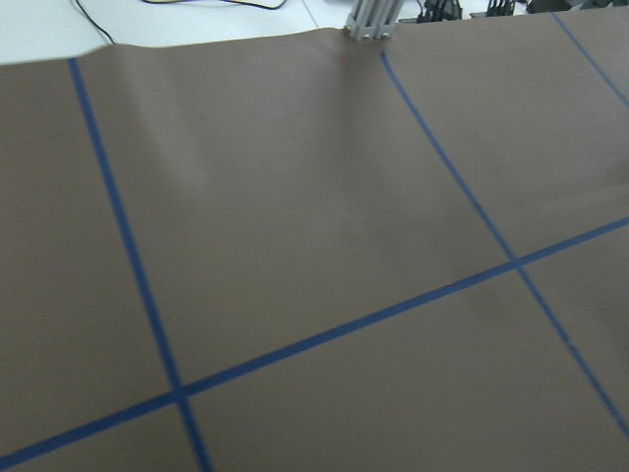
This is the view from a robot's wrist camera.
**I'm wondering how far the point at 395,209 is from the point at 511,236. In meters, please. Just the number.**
0.134

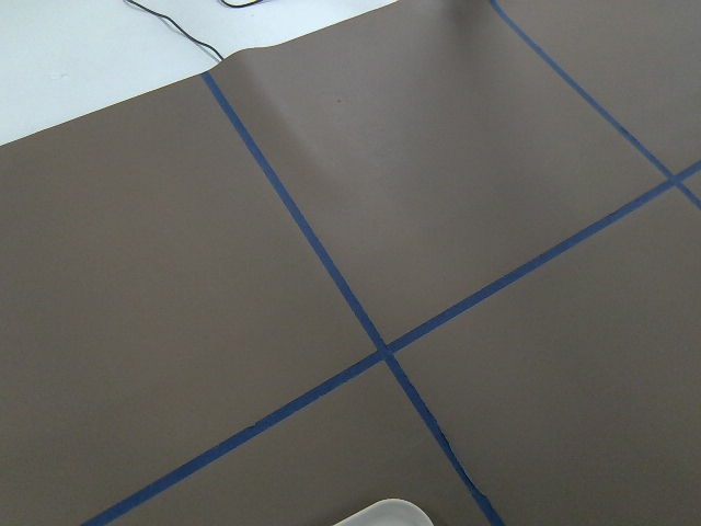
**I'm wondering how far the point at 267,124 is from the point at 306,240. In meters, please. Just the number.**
0.156

